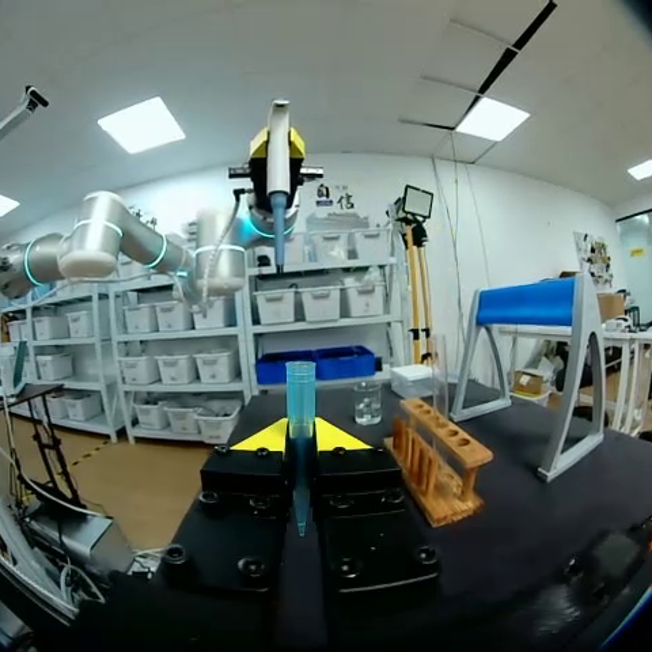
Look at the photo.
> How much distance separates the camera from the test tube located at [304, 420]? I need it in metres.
0.108m
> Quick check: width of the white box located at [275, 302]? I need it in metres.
0.248m
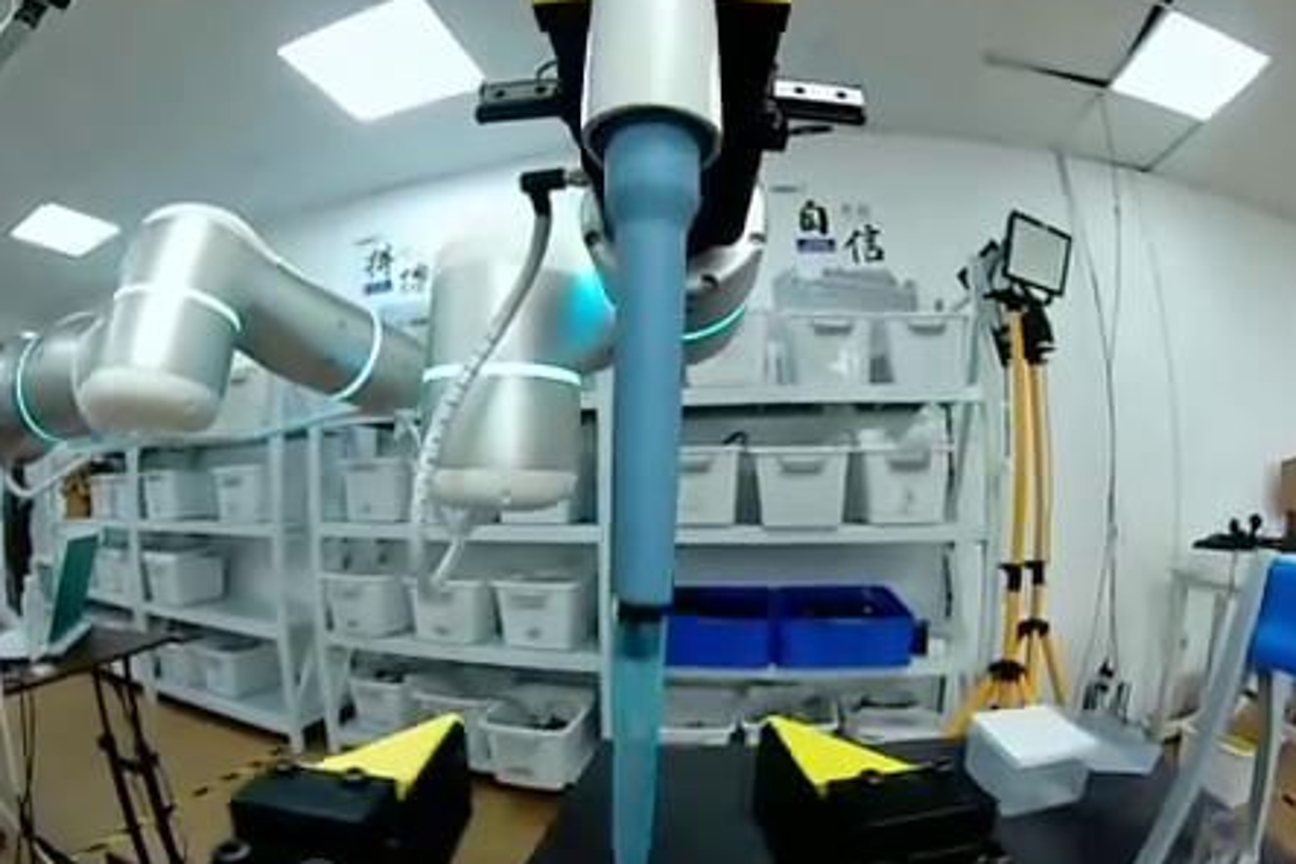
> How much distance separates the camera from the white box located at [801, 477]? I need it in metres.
1.689m
